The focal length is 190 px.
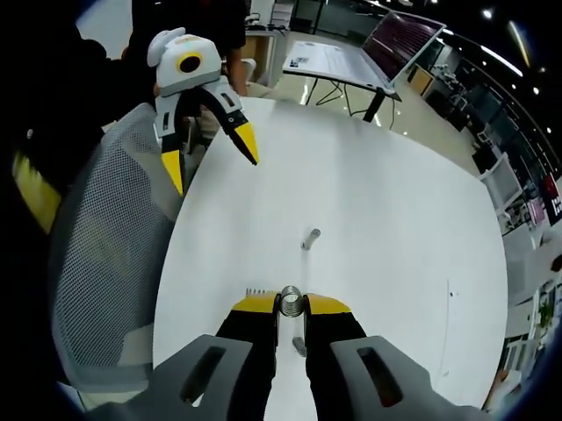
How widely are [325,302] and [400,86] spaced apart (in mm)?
5075

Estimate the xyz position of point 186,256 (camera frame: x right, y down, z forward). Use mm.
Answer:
(-156, 65, 251)

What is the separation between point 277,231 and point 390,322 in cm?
25.3

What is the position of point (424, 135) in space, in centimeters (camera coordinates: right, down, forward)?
(204.8, -118.7, 205.5)

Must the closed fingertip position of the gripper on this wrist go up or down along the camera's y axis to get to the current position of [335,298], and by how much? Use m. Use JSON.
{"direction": "down", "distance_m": 0.066}

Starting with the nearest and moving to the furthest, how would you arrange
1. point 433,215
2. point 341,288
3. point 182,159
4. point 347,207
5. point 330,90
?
1. point 182,159
2. point 341,288
3. point 347,207
4. point 433,215
5. point 330,90

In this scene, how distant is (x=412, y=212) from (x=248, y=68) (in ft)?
3.27

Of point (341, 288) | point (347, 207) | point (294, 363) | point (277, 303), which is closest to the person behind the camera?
point (277, 303)

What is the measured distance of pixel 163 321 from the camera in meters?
0.20

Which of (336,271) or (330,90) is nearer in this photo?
(336,271)

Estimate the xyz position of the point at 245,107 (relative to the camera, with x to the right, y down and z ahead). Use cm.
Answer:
(-11.4, -28.5, 42.7)

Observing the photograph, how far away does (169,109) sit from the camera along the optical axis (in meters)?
0.15

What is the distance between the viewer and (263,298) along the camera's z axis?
10.2 cm

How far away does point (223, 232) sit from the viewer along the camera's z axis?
0.909ft

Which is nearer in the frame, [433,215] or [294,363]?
[294,363]

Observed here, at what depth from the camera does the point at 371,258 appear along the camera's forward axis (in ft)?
0.96

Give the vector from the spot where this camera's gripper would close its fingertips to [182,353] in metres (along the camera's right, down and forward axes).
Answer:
(-0.041, -0.013, -0.082)

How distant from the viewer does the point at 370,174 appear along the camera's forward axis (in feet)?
1.24

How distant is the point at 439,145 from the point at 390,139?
9.100 ft

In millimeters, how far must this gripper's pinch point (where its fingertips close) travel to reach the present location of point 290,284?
137

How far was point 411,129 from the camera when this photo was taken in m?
2.02

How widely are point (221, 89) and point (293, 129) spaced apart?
25.0 cm

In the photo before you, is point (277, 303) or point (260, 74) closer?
point (277, 303)

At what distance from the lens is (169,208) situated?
282 mm

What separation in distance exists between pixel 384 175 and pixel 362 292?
0.27 m

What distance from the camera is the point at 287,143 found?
0.38 meters

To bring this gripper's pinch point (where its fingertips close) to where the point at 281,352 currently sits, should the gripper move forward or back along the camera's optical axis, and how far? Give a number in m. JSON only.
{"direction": "forward", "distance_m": 0.085}
